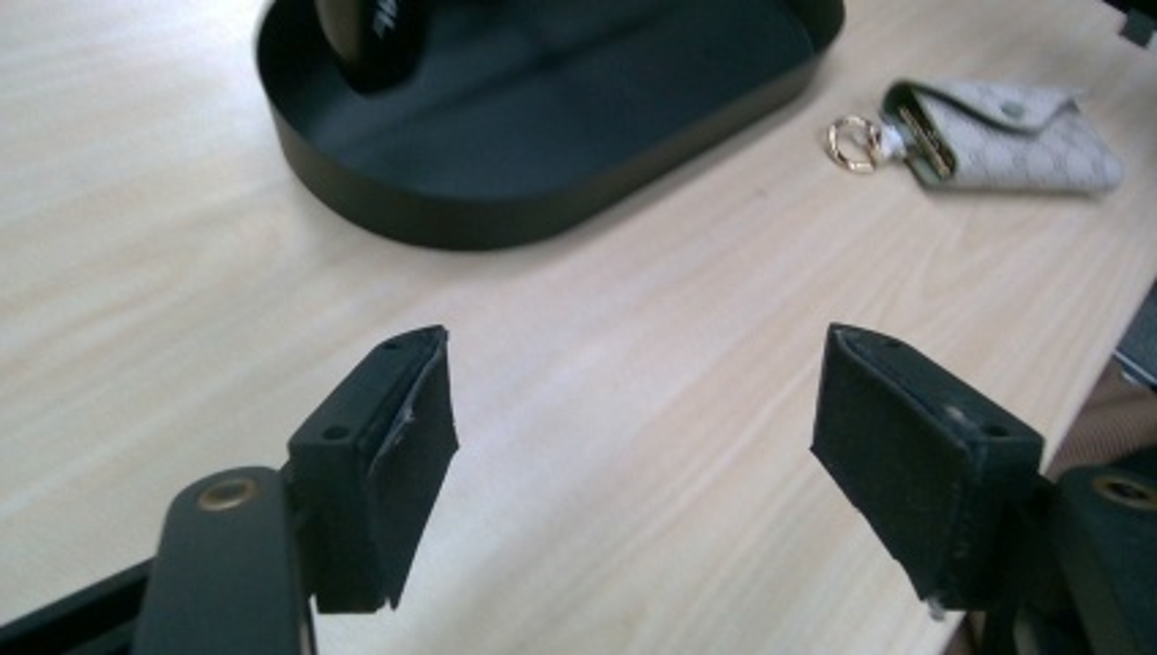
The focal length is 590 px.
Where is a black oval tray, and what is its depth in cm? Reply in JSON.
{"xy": [568, 94], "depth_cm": 27.0}
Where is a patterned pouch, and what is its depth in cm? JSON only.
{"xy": [980, 135], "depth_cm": 27.5}
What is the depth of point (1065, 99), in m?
0.297
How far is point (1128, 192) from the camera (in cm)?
31.2
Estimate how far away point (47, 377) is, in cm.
16.9
